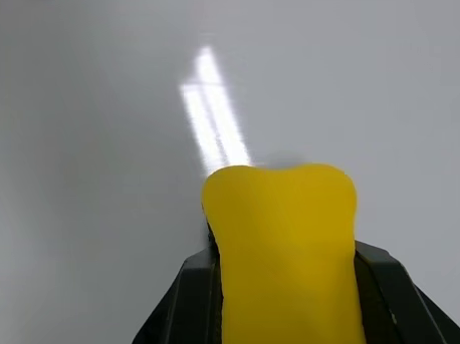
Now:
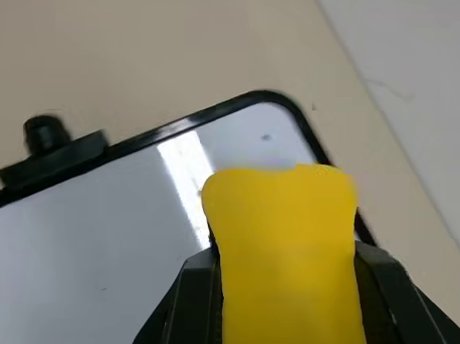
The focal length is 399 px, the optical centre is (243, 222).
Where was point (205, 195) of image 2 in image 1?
moved
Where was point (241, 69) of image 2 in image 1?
out of view
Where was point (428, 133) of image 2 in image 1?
out of view
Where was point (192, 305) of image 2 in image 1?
on the gripper
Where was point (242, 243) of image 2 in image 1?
moved
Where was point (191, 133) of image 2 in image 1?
out of view
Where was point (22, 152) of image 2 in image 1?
out of view
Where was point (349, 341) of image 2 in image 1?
moved
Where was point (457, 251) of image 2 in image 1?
out of view
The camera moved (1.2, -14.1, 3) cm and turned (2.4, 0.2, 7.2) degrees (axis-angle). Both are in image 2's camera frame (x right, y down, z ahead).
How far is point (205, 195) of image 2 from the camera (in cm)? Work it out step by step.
Same point in image 1: it moved, so can't triangulate
Depth ≈ 9.3 cm
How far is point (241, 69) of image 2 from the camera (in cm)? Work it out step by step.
Same point in image 1: out of view, so can't triangulate
Depth ≈ 13.2 cm
